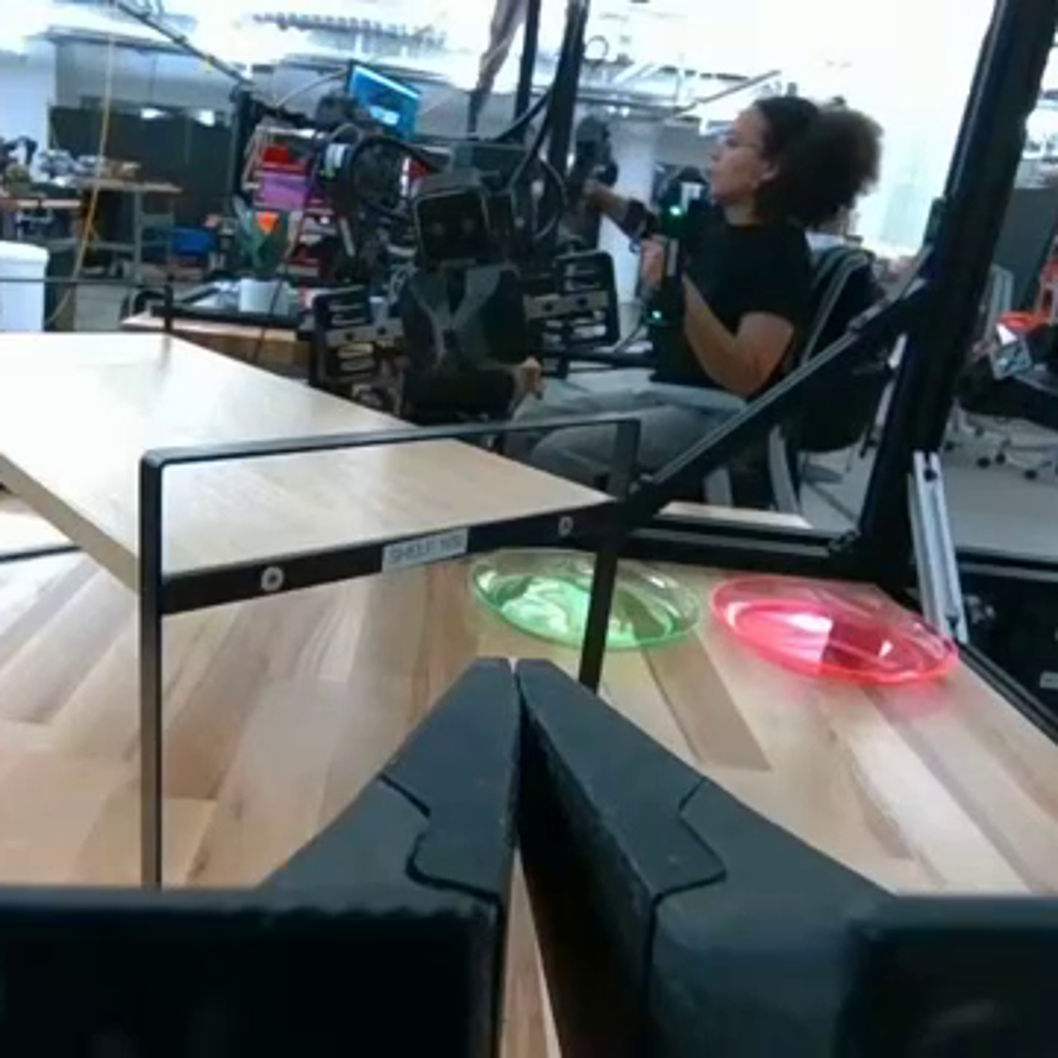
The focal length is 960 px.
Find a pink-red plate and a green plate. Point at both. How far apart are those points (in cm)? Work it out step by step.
Pink-red plate: pixel (830, 630), depth ≈ 66.0 cm
Green plate: pixel (530, 583), depth ≈ 69.3 cm
Offset across the image ≈ 20.8 cm
Depth offset = 69.3 − 66.0 = 3.3 cm
Distance = √(offset across the image² + depth offset²) = √(20.8² + 3.3²) = 21.1 cm
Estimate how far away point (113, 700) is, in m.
0.48
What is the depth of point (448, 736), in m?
0.08
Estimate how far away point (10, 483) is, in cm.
34.4
